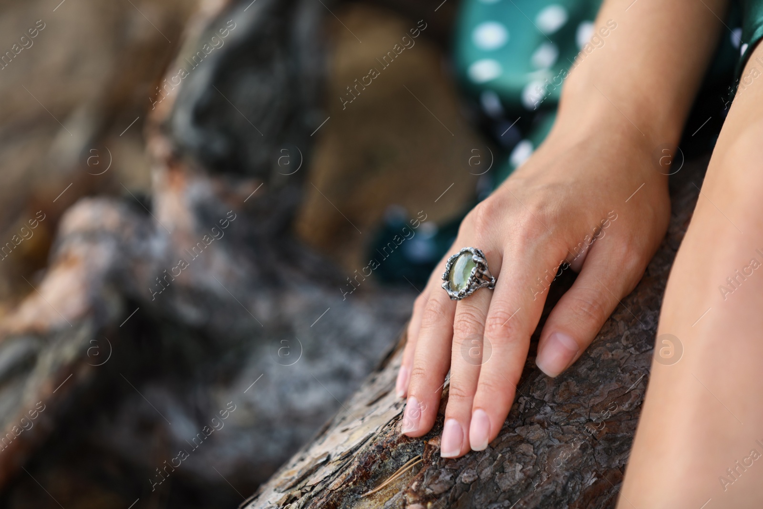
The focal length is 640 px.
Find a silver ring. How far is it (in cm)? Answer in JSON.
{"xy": [461, 271], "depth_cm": 28.2}
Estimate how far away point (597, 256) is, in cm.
28.1
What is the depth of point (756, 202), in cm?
22.5
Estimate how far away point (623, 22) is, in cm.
33.6
